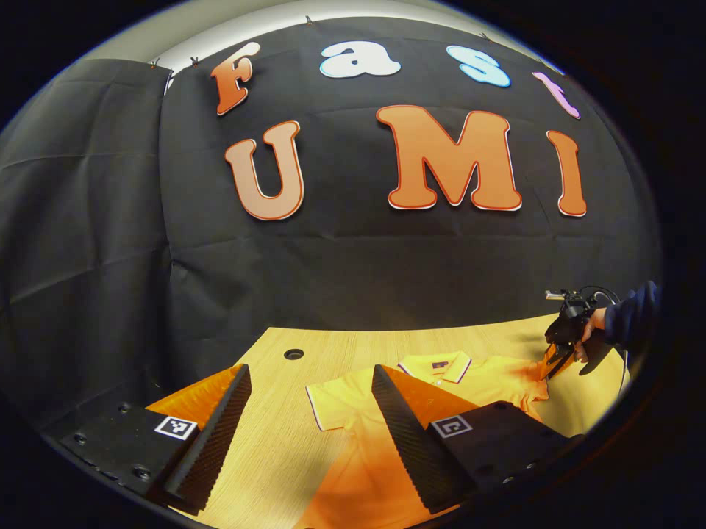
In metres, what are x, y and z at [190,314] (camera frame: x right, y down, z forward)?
(-0.530, 0.191, 0.623)

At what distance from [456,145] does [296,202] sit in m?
0.46

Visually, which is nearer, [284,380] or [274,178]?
[284,380]

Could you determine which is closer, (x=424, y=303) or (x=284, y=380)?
(x=284, y=380)

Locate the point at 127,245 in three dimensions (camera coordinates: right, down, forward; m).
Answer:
(-0.640, -0.072, 0.442)

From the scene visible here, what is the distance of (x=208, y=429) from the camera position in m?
0.06

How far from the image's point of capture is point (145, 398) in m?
0.41

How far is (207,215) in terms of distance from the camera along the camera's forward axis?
60.1 cm

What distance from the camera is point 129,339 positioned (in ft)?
1.37

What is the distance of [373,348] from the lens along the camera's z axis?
59.2 cm

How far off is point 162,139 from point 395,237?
0.89 meters

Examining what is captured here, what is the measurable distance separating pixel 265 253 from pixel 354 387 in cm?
47.0

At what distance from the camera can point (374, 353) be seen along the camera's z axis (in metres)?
0.57

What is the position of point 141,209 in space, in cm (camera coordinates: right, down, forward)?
(-64.6, -21.1, 49.3)

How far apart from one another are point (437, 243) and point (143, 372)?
97.9 cm

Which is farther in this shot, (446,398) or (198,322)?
(198,322)

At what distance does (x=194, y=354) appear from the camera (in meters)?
0.64

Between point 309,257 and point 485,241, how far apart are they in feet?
1.57

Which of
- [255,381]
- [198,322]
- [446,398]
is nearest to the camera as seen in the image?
[446,398]

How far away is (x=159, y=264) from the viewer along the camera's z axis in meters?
0.57

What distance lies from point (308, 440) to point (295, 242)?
538 millimetres

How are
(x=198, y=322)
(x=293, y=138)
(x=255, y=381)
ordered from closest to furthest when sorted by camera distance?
(x=255, y=381), (x=293, y=138), (x=198, y=322)

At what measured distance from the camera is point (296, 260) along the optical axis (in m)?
0.64
